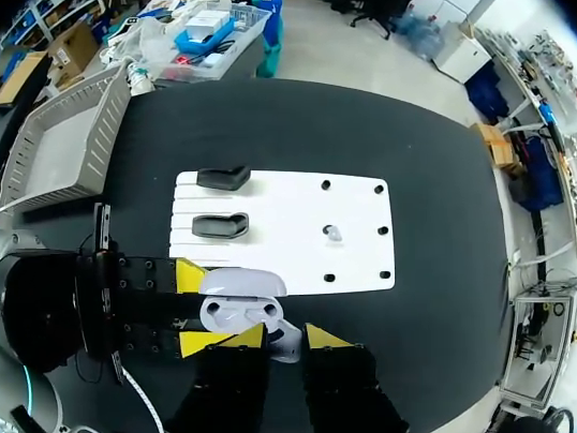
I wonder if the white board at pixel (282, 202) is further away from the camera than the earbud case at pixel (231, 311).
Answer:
yes
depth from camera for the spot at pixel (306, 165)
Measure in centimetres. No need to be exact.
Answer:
31 cm
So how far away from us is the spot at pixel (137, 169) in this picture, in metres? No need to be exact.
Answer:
0.29 m
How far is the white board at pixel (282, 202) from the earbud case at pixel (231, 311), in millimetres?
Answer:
186 mm
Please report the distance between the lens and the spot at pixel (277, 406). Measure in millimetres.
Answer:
228 mm
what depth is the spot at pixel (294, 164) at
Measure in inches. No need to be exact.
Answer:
12 in
